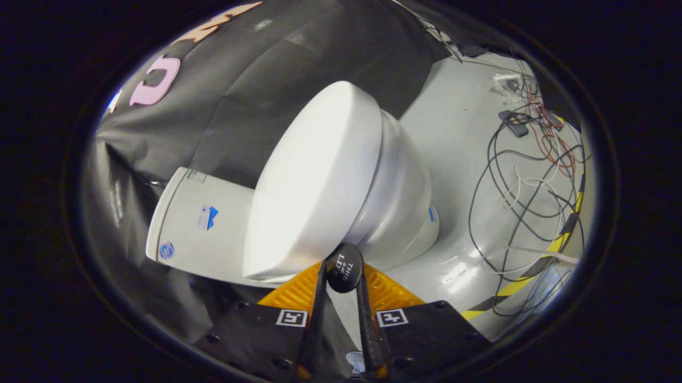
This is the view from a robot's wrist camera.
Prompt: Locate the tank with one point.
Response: <200, 223>

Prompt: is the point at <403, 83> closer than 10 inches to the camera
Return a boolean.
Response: False

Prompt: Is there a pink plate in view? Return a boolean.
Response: False

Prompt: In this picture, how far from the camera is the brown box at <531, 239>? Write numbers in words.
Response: Not in this picture

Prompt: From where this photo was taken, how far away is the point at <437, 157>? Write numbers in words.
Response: Eighteen inches

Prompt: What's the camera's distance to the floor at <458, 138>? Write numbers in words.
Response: Sixteen inches

